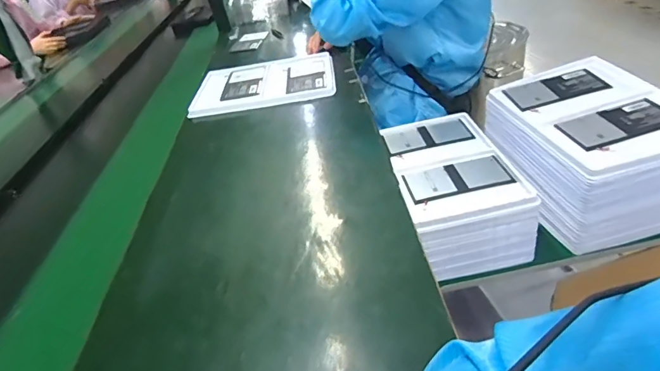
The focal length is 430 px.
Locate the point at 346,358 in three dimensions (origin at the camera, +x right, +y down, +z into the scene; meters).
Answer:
(0.015, 0.163, 0.403)

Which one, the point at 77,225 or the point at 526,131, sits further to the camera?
the point at 526,131

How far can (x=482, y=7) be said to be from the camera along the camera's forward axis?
93.7 centimetres

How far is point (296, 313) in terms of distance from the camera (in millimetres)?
458

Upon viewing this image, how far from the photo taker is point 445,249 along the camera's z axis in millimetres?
694

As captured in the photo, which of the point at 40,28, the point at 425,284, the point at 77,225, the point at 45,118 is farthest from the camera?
the point at 40,28

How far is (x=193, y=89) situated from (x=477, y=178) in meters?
0.762

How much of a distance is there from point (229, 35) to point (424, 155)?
0.900 m

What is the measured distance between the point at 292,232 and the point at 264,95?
18.39 inches

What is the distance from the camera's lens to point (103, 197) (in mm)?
726

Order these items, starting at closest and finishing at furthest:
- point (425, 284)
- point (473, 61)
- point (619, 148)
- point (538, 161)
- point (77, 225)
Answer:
point (425, 284)
point (77, 225)
point (619, 148)
point (538, 161)
point (473, 61)

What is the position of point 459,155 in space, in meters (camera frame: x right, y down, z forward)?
(0.247, -0.057, 0.813)

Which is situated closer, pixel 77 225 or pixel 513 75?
pixel 77 225

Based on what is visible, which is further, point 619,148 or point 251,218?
point 619,148

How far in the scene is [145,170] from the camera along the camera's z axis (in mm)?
887

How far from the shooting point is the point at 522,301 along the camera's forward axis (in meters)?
1.003

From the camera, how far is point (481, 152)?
804mm

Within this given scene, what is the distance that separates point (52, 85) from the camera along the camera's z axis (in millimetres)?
1476

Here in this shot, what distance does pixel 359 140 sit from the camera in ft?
2.412

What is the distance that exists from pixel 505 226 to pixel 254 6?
1252mm

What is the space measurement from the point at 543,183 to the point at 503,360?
56.6cm

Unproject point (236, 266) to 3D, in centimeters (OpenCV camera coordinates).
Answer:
(-11.4, 9.8, 51.9)
